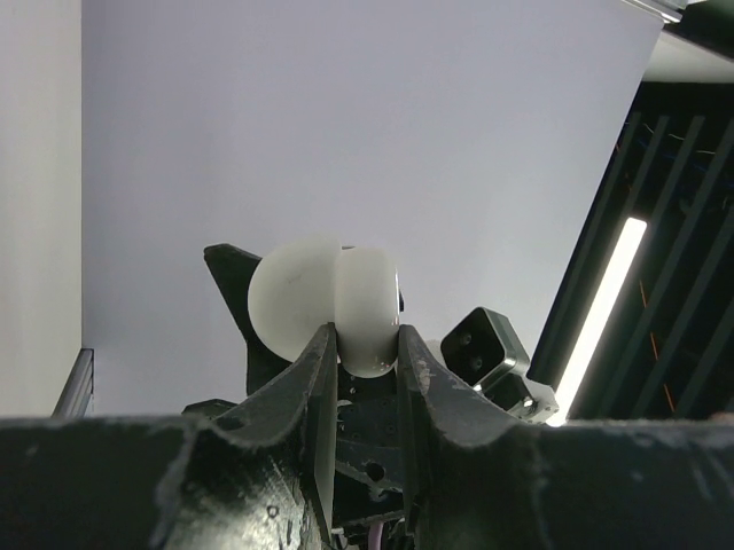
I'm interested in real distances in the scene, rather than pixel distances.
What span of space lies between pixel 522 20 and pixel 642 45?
281 mm

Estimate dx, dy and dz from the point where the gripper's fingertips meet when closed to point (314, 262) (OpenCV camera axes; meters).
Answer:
(-0.017, -0.023, 0.000)

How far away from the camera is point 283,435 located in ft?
0.205

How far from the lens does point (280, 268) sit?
0.147 metres

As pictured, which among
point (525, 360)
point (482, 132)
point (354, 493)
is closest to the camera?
point (354, 493)

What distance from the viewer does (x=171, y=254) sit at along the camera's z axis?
68.2cm

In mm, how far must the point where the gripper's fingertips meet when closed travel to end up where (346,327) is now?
19

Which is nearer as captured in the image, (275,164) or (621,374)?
(275,164)

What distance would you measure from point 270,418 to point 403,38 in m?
0.716

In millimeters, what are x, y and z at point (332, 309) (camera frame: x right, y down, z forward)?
(-14, 12, 152)

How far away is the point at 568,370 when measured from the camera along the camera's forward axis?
2210 mm

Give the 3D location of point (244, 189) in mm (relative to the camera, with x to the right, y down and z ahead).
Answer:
(-198, -129, 683)

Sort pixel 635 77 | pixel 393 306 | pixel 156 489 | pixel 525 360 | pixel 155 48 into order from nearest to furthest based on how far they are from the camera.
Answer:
pixel 156 489 → pixel 393 306 → pixel 525 360 → pixel 155 48 → pixel 635 77

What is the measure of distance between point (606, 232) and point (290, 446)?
8.176ft

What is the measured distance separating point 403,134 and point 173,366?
1.794 ft

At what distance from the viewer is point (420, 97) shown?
2.374 ft

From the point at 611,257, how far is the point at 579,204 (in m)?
1.301

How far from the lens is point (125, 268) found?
665 mm

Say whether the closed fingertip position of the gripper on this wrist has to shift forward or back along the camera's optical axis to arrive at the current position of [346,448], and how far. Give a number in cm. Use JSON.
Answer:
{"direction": "forward", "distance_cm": 4.0}

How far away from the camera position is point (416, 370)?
103 millimetres

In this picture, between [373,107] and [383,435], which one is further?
[373,107]

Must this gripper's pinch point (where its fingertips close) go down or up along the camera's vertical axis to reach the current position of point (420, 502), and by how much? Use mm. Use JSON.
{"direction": "down", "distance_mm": 29}

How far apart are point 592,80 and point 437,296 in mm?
496

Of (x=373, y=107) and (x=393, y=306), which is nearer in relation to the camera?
(x=393, y=306)

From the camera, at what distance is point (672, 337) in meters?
1.882

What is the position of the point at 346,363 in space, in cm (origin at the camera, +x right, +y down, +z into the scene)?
(-0.8, 2.8, 13.8)

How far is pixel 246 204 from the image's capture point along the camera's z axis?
69.2cm
